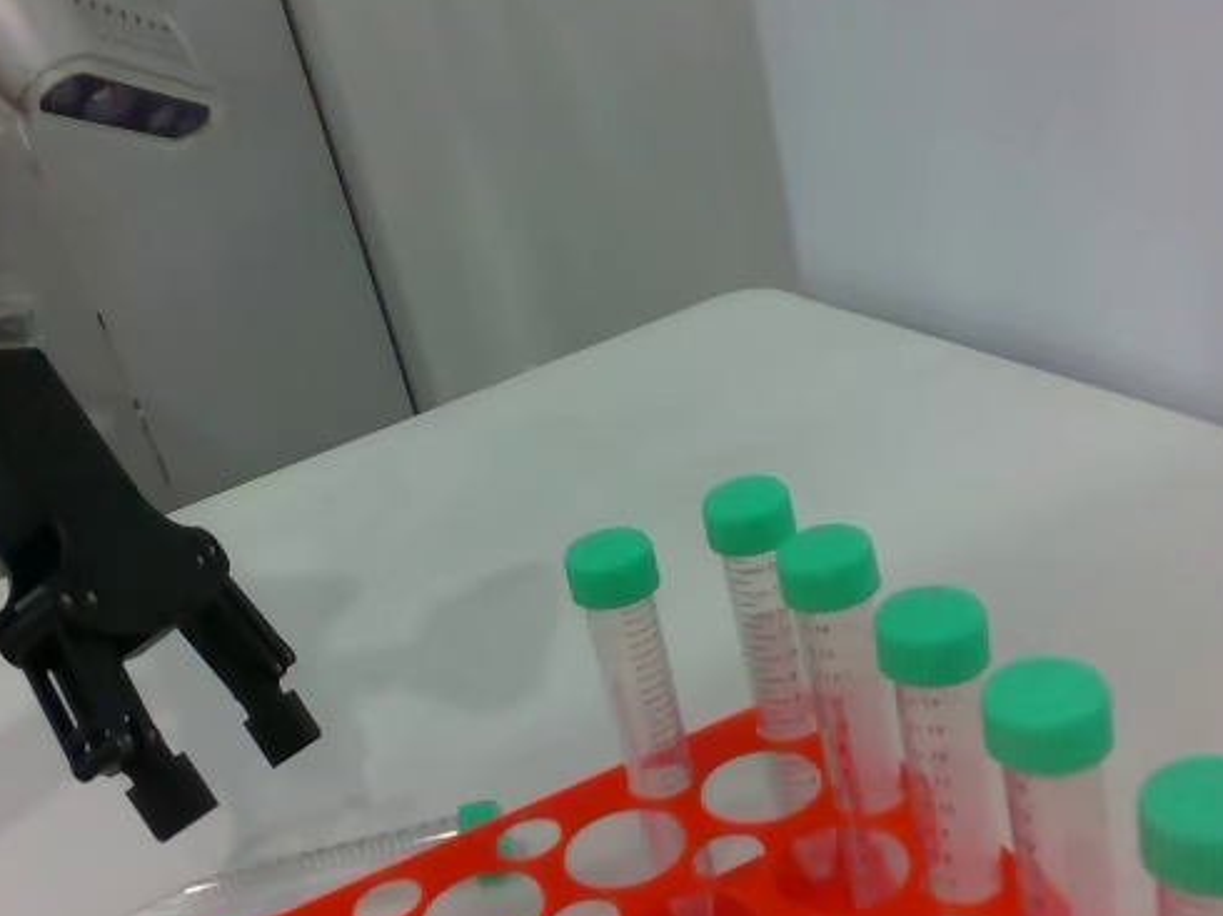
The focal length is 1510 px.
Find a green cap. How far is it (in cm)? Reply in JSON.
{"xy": [1216, 814], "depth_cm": 23.0}
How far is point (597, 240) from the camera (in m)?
1.533
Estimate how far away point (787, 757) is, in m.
0.383
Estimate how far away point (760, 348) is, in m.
0.801
